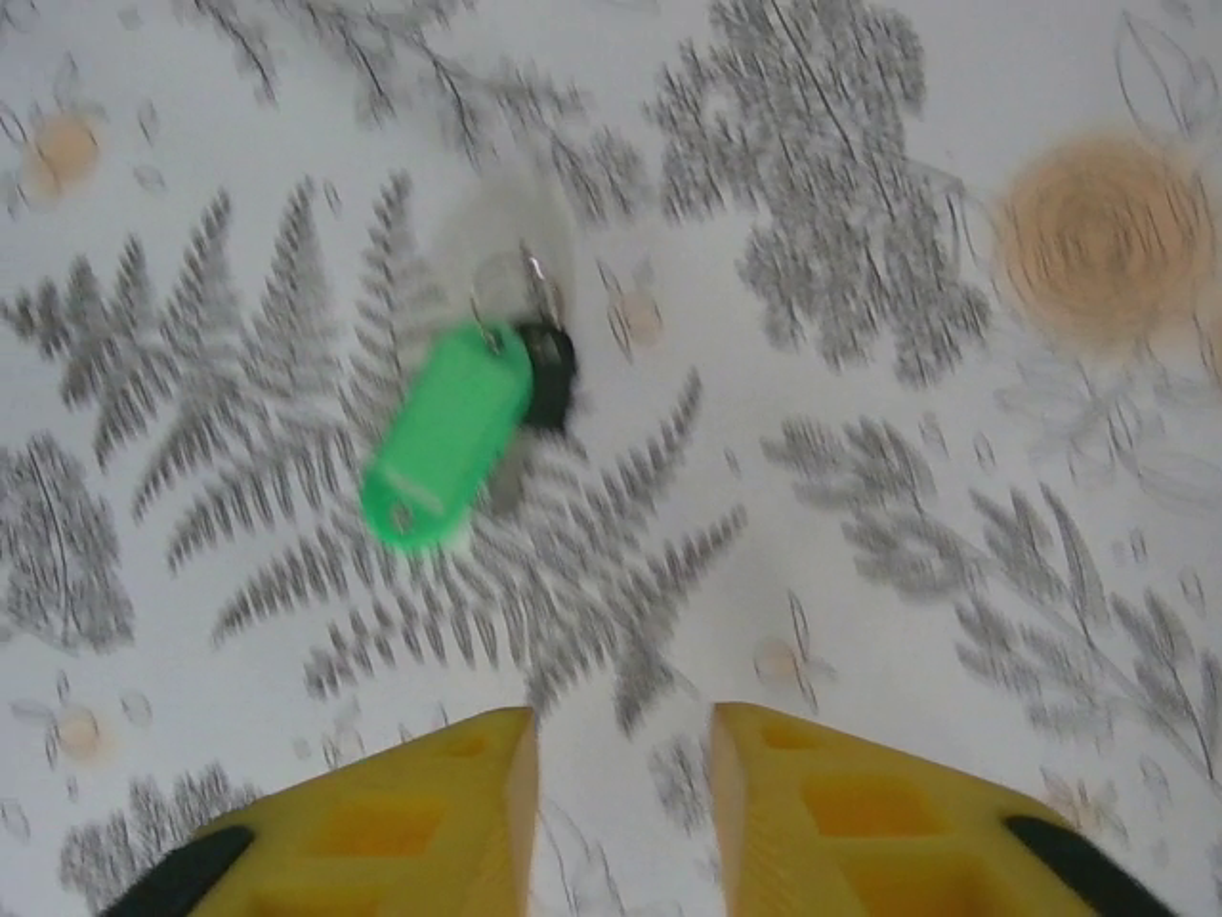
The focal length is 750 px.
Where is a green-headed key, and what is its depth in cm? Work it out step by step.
Location: (451, 430)
Opposite edges: (389, 545), (509, 325)
Span in the image = sqrt((509 - 389)**2 + (545 - 325)**2) = 251 px
Actual span ~ 4.9 cm
Distance from the camera = focal length * actual span / span in the image = 750 * 4.9 / 251 = 14.6 cm
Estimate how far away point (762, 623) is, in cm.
14.7
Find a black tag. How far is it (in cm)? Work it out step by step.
Location: (554, 358)
Opposite edges: (544, 322), (552, 430)
Span in the image = sqrt((552 - 544)**2 + (430 - 322)**2) = 108 px
Actual span ~ 2.1 cm
Distance from the camera = focal length * actual span / span in the image = 750 * 2.1 / 108 = 14.6 cm
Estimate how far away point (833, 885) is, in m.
0.06
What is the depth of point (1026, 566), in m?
0.14
